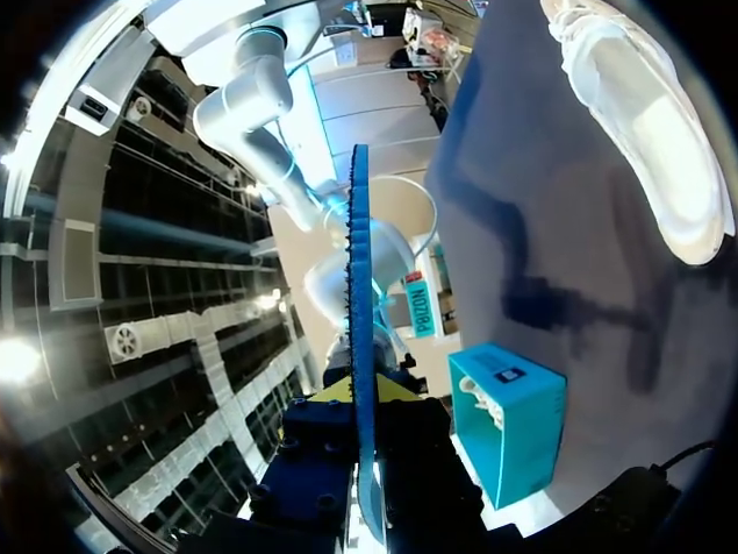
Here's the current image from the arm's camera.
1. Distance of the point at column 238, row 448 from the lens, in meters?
4.01 meters, roughly.
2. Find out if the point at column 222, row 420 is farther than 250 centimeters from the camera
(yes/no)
Yes
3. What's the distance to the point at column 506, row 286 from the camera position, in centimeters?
Estimated at 51 centimeters.
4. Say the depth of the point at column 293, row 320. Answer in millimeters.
7151 millimeters, roughly.
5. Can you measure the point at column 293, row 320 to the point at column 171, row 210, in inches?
That's roughly 186 inches.
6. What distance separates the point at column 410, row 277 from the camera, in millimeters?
It's about 1800 millimeters away.
